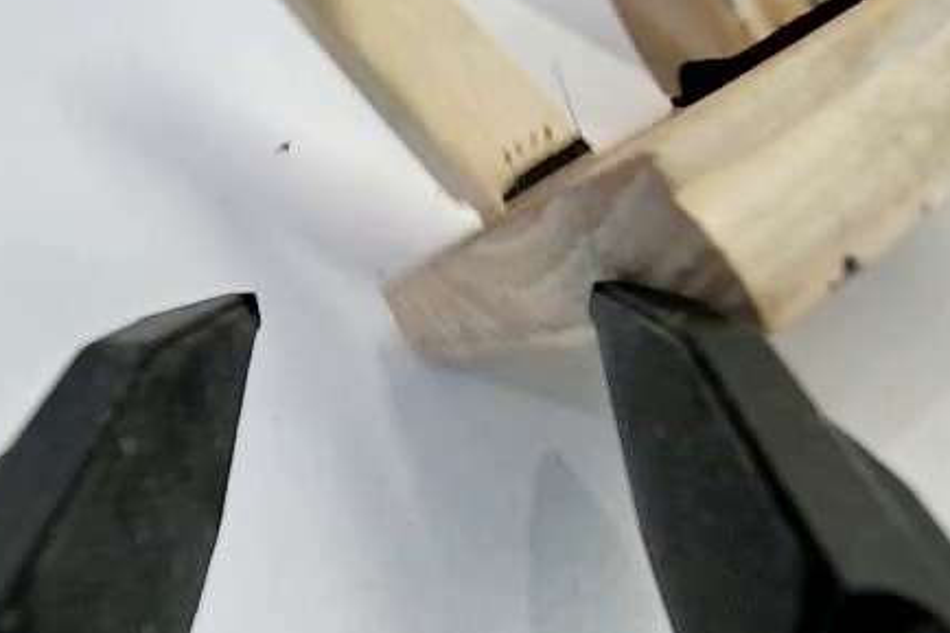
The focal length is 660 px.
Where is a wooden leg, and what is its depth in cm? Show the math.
Location: (756, 200)
Edge pixels: (720, 91), (837, 284)
Apparent size = sqrt((837 - 720)^2 + (284 - 91)^2) = 226 px
Actual size ≈ 2.8 cm
Distance = focal length * actual size / apparent size = 660 * 2.8 / 226 = 8.2 cm
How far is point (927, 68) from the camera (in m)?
0.09
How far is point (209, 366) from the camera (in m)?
0.08
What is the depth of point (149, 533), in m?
0.07
